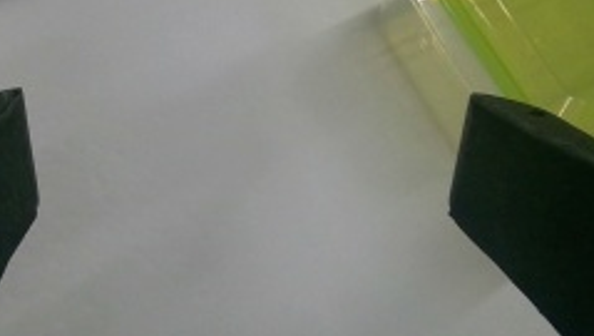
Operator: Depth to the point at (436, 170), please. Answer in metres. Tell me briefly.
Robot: I'd say 0.212 meters.
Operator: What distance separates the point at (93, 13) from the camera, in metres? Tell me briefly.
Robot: That's 0.187 meters.
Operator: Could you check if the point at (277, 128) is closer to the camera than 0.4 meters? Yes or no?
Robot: Yes.
